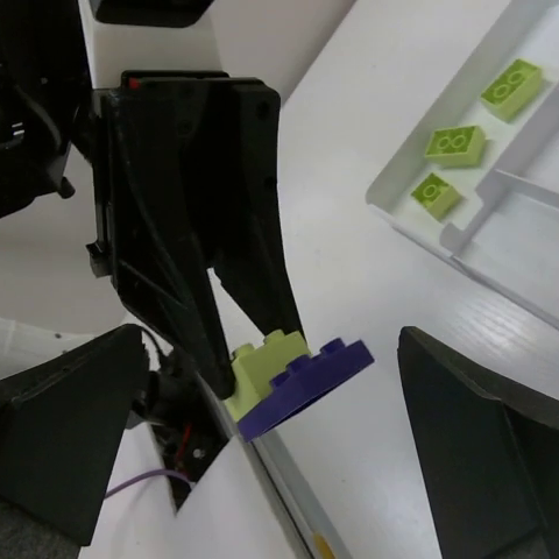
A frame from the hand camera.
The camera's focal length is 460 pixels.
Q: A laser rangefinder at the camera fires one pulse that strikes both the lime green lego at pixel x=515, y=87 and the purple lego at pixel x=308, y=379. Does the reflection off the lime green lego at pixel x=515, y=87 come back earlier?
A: No.
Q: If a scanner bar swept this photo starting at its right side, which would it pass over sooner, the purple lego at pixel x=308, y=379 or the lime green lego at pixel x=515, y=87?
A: The lime green lego.
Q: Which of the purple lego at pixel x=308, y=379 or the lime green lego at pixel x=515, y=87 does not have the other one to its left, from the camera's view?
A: The purple lego.
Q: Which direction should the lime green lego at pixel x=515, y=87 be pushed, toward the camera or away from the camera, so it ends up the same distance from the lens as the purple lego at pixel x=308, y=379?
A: Toward the camera.
